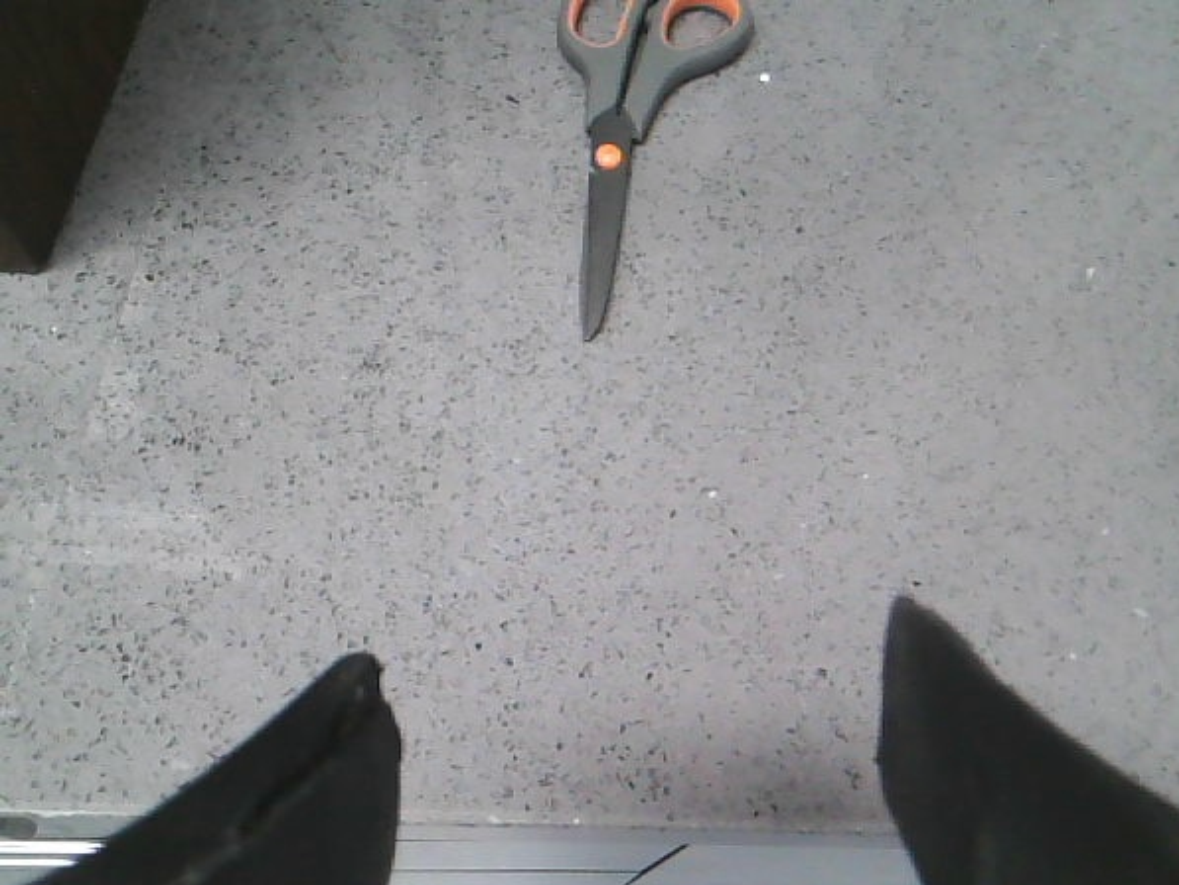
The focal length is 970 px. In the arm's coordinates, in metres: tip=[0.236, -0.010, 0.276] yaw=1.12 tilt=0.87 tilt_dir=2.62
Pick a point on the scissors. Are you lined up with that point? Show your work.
Scissors: pixel (617, 119)
Spot straight below the gripper: (601, 875)
Offset right in the picture ≈ 0.007 m
Offset up in the picture ≈ 0.269 m
Picture right, in the arm's axes = (cos(yaw), sin(yaw)) = (cos(1.12), sin(1.12)) = (0.436, 0.900)
Picture up, in the arm's axes = (-sin(yaw), cos(yaw)) = (-0.900, 0.436)
Move = offset right × picture right + offset up × picture up = 0.007 × (0.436, 0.900) + 0.269 × (-0.900, 0.436) = (-0.239, 0.124) m
Goal = tip + move = (0.236, -0.010) + (-0.239, 0.124) = (-0.003, 0.114) m
Distance to move = √((-0.239)² + 0.124²) = 0.269 m
Lined up (within 0.02 m)? 0.269 ≥ 0.02, so no
